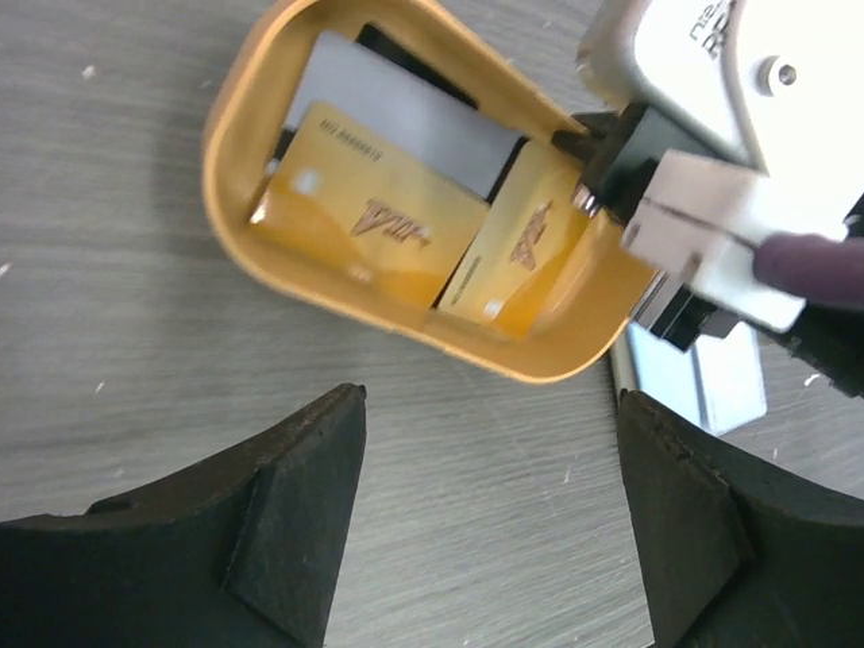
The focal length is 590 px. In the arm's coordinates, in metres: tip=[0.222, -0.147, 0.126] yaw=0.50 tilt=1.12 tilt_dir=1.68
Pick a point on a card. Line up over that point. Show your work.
Card: pixel (358, 208)
Spot straight below the gripper: (317, 396)
Gap right in the image ~ 0.002 m
Gap up in the image ~ 0.072 m
Image right, in the arm's axes = (cos(yaw), sin(yaw)) = (cos(0.50), sin(0.50)) = (0.878, 0.479)
Image up, in the arm's axes = (-sin(yaw), cos(yaw)) = (-0.479, 0.878)
Move = gap right * image right + gap up * image up = 0.002 * (0.878, 0.479) + 0.072 * (-0.479, 0.878) = (-0.033, 0.064) m
Target = tip + move = (0.222, -0.147) + (-0.033, 0.064) = (0.189, -0.083) m
Distance to move = sqrt((-0.033)**2 + 0.064**2) = 0.072 m
Lined up to begin with (within 0.02 m)? 0.072 >= 0.02, so no
